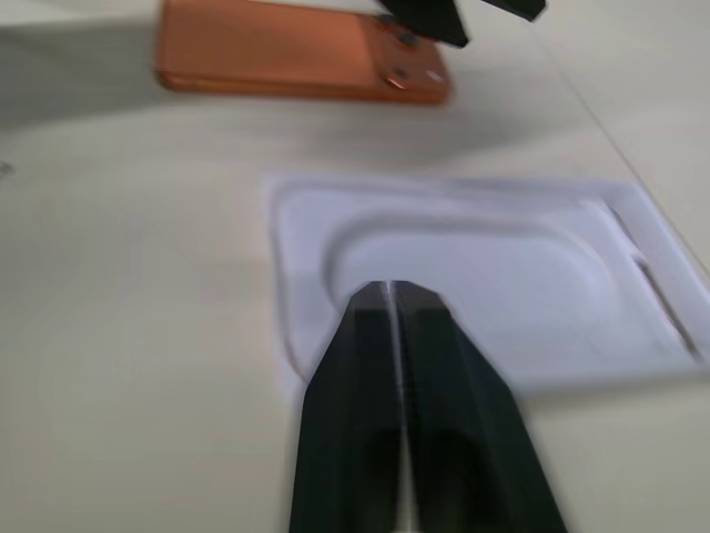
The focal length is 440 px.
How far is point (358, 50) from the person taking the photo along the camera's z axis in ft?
0.83

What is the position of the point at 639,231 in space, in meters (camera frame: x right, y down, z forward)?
(0.156, -0.019, 0.233)

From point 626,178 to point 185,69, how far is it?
25.4cm

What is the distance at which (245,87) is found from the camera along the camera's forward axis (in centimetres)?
22.3

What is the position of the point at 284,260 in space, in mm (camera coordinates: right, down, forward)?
(-27, -2, 181)

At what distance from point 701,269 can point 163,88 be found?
29.8cm

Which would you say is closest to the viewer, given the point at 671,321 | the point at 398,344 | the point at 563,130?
the point at 398,344

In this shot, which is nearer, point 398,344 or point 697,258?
point 398,344

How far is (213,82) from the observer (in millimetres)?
220

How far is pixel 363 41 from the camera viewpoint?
0.26 m

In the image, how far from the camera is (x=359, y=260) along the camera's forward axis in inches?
7.32

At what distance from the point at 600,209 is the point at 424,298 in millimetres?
203

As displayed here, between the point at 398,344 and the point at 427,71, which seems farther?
the point at 427,71

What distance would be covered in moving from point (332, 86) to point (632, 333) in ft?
0.62

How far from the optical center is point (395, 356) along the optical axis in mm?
69

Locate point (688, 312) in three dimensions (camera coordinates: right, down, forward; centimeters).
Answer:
(16.3, 2.2, 20.8)

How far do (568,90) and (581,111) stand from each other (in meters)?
0.02

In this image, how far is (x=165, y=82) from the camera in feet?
0.72

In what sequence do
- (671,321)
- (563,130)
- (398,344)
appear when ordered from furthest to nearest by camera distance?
(563,130) → (671,321) → (398,344)

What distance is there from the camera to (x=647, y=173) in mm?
263

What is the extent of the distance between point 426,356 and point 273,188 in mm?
153

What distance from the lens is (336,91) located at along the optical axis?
234mm
